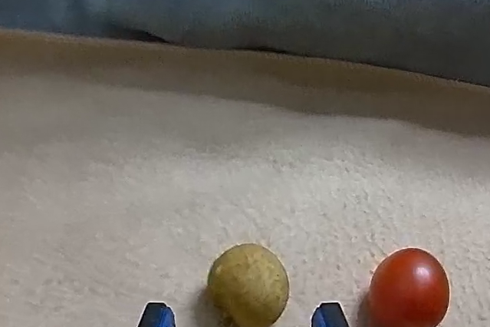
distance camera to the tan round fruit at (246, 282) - 0.149 m.
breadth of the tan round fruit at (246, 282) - 0.028 m.
